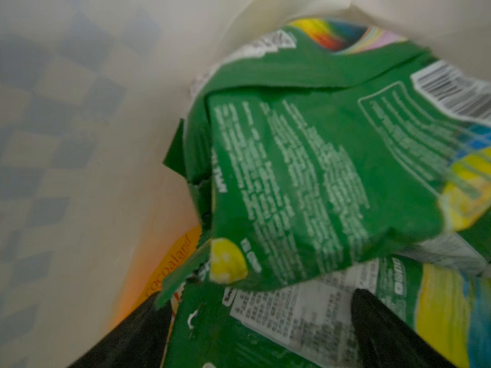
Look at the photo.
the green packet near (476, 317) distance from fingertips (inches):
3.8
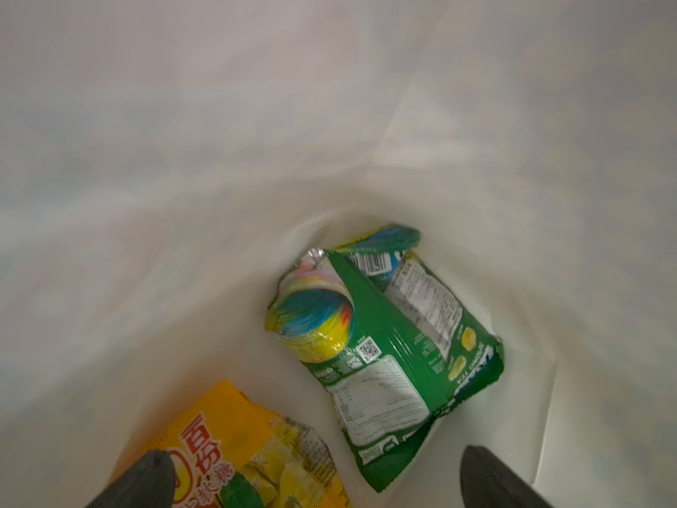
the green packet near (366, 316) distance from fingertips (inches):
4.8
